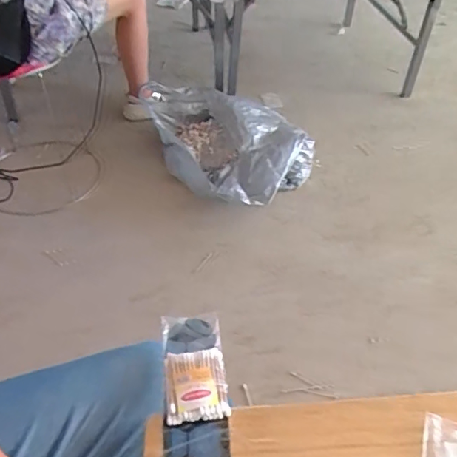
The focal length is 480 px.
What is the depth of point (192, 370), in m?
0.491
